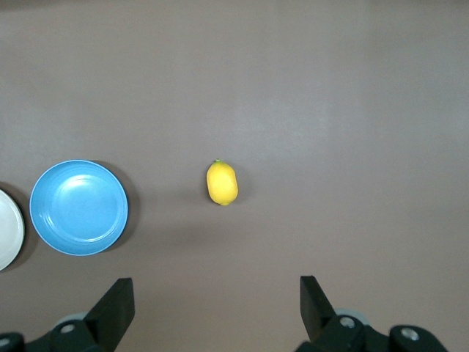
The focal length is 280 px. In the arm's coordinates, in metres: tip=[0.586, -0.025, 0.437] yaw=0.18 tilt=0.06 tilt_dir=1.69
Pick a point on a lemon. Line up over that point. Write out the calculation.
Lemon: pixel (222, 185)
Where the gripper would land: (228, 196)
Offset right in the image ≈ -0.010 m
Offset up in the image ≈ 0.023 m
Image right, in the arm's axes = (cos(yaw), sin(yaw)) = (cos(0.18), sin(0.18)) = (0.984, 0.179)
Image up, in the arm's axes = (-sin(yaw), cos(yaw)) = (-0.179, 0.984)
Move = offset right × image right + offset up × image up = -0.010 × (0.984, 0.179) + 0.023 × (-0.179, 0.984) = (-0.014, 0.021) m
New position = tip + move = (0.586, -0.025) + (-0.014, 0.021) = (0.572, -0.004) m
Distance to move = √((-0.014)² + 0.021²) = 0.025 m
Lined up already (within 0.02 m)? 0.025 ≥ 0.02, so no
